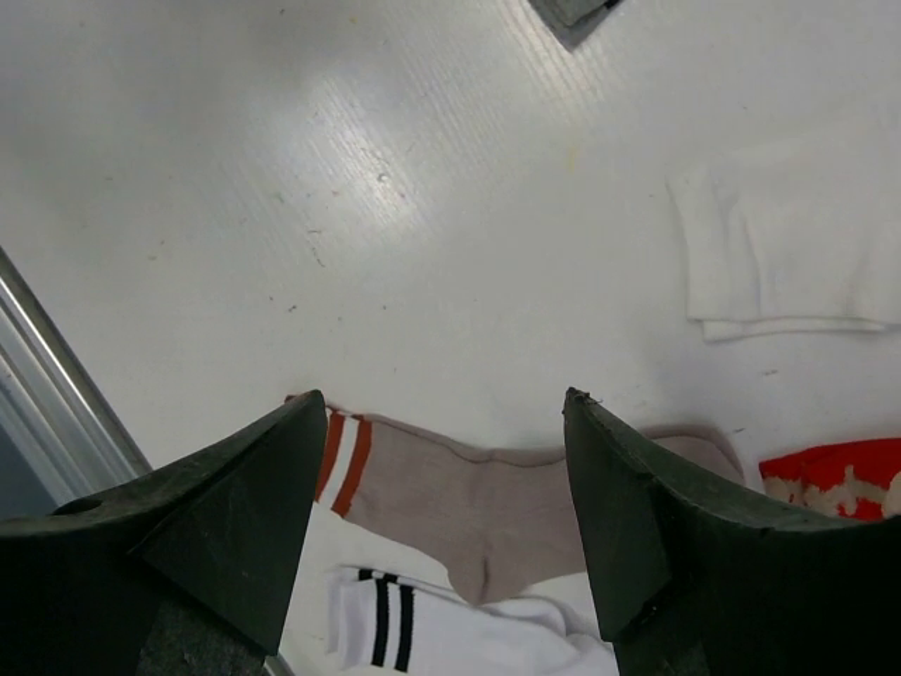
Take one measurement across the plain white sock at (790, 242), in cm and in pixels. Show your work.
True size: about 9.4 cm
Edge pixels: (784, 136), (796, 329)
Size in the image = sqrt((796 - 784)^2 + (329 - 136)^2) = 193 px
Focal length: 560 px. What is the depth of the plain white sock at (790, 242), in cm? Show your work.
Distance from the camera = focal length * true size / size in the image = 560 * 9.4 / 193 = 27.3 cm
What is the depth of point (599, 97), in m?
0.279
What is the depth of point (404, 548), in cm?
37.2
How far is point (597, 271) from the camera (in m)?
0.299
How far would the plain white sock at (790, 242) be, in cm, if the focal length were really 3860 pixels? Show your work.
Distance from the camera = focal length * true size / size in the image = 3860 * 9.4 / 193 = 188.0 cm
